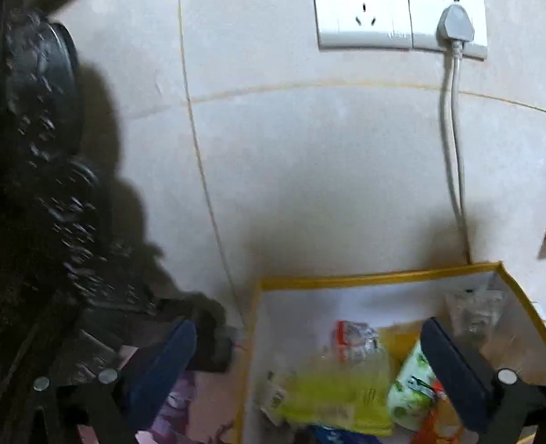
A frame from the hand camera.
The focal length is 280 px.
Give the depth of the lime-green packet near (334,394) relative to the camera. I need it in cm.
24.0
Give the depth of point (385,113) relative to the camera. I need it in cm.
23.1
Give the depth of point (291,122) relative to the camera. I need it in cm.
24.9
